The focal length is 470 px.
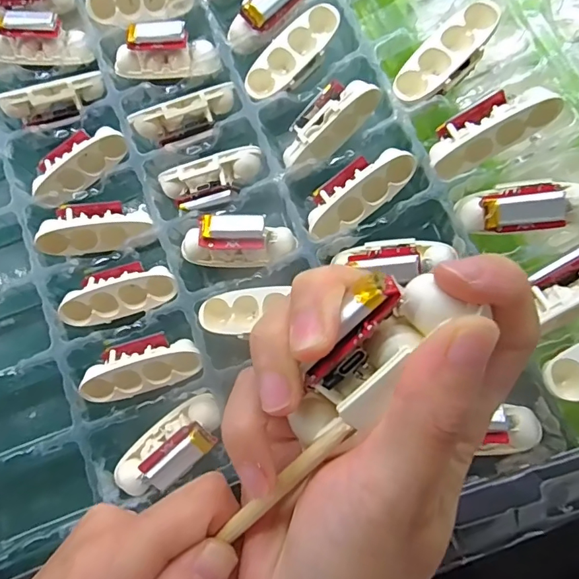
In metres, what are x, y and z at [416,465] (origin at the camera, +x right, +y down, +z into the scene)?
(0.030, 0.042, 0.115)

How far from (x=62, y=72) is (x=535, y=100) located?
0.885 ft

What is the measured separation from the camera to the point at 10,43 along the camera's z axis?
28.3cm

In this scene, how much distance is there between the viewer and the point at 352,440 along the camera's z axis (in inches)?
5.06

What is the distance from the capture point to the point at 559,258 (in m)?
0.228

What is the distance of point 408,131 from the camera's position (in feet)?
0.786

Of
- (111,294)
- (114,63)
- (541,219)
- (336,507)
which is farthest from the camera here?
(114,63)

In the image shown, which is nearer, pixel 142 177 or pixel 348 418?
pixel 348 418

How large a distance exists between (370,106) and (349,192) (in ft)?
0.170

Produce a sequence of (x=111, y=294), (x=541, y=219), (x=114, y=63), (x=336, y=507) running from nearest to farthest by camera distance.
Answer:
(x=336, y=507) < (x=541, y=219) < (x=111, y=294) < (x=114, y=63)

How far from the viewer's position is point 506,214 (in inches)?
8.88

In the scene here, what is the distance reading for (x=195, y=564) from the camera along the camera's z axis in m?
0.140

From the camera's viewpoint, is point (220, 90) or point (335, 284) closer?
point (335, 284)

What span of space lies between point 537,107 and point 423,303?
6.40 inches

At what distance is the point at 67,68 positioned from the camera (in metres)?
0.286

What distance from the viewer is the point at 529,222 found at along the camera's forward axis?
22.7cm

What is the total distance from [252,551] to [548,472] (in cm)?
13.0

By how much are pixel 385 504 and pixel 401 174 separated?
177 millimetres

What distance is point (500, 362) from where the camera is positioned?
0.129 m

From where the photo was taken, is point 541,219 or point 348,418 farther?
point 541,219

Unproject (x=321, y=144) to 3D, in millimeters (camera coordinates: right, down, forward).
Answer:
(18, -82, 263)

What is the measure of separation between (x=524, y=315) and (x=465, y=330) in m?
0.026

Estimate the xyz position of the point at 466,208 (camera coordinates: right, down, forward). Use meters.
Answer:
(0.089, -0.042, 0.241)
